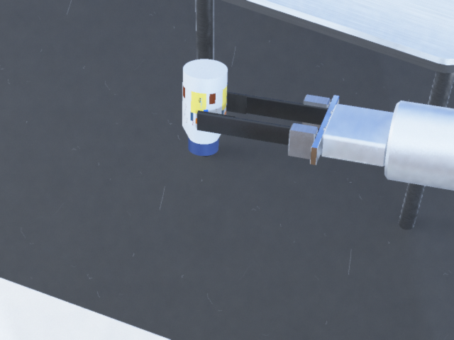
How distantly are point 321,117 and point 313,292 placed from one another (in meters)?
0.867

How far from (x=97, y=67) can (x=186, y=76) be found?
1.140m

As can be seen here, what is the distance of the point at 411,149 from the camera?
3.489ft

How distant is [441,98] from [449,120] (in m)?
0.672

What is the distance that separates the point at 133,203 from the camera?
81.04 inches

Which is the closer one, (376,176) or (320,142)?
(320,142)

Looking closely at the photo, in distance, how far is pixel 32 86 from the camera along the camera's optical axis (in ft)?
7.219

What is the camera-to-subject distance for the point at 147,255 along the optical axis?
2001 millimetres

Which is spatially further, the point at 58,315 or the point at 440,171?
the point at 58,315

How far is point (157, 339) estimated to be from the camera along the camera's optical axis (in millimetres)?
1248

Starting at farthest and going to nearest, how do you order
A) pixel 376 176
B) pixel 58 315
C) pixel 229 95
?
pixel 376 176 > pixel 58 315 > pixel 229 95

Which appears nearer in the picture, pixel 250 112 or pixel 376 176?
pixel 250 112

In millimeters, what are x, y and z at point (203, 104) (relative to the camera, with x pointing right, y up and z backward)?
(-22, 62, -1115)

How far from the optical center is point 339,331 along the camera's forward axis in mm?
1924

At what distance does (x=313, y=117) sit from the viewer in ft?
3.740

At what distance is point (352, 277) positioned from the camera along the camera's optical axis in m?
1.981

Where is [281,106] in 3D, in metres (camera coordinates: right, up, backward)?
(0.053, 0.062, -1.143)

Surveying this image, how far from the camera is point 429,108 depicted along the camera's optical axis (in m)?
1.080

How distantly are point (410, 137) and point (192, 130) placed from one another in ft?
0.691

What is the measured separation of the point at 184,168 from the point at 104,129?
170mm

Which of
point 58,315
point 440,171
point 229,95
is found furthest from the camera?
point 58,315

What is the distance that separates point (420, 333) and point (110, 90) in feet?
2.393

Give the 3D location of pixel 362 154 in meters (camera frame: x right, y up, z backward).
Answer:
(0.124, 0.014, -1.081)
